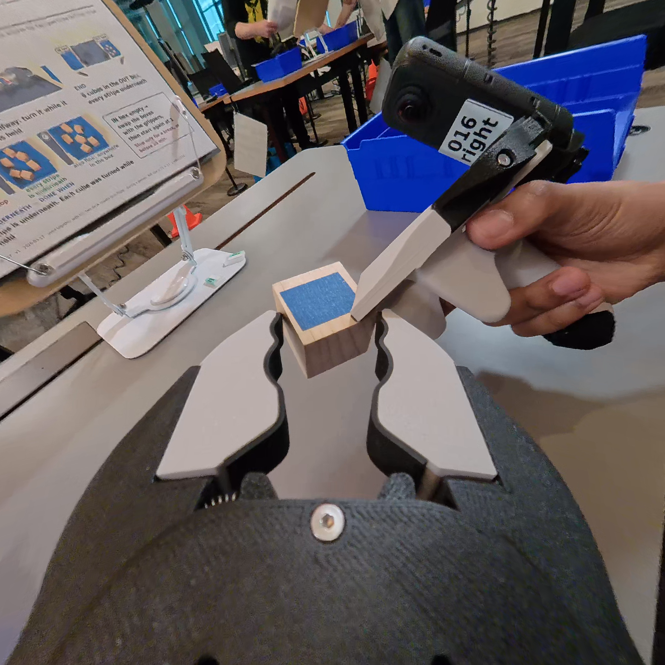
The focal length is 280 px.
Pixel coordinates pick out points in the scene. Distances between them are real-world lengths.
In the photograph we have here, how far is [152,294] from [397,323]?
0.49 metres

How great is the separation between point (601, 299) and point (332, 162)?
25.93 inches

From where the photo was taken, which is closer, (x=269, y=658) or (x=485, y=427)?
(x=269, y=658)

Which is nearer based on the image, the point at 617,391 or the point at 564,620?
the point at 564,620

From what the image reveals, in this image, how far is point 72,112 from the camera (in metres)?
0.28

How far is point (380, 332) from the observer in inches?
4.80

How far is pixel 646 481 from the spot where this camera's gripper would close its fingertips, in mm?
197

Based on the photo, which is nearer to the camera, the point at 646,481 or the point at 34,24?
the point at 646,481

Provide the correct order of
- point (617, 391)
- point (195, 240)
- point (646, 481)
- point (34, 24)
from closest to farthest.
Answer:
point (646, 481), point (617, 391), point (34, 24), point (195, 240)

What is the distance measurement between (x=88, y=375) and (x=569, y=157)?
0.54 metres

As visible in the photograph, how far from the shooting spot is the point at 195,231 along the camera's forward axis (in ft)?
2.03

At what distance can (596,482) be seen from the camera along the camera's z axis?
160 mm

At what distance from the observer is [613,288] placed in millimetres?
151

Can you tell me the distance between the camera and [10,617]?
0.20 metres

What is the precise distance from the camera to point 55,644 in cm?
4.0

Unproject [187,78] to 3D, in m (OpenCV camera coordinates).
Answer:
(-2.072, -3.641, 3.999)

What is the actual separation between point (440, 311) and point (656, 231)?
4.16 inches

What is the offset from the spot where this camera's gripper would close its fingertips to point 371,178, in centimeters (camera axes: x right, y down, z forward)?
(5.6, -21.0, 25.3)

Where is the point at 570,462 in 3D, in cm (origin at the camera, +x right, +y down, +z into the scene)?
(14.4, 7.9, 16.9)

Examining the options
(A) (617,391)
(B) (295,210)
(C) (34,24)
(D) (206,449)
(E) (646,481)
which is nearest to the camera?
(D) (206,449)

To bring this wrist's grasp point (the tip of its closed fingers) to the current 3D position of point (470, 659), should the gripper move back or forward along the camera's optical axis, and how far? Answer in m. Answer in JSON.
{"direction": "back", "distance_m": 0.108}

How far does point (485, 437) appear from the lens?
6.9cm

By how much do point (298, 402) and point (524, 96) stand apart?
260mm

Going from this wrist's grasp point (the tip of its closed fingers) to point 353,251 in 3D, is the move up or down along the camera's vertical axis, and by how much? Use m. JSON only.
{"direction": "up", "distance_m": 0.104}

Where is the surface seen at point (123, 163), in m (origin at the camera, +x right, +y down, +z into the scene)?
(-0.229, -0.184, 0.305)

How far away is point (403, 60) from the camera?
0.16m

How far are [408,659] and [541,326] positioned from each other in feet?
0.56
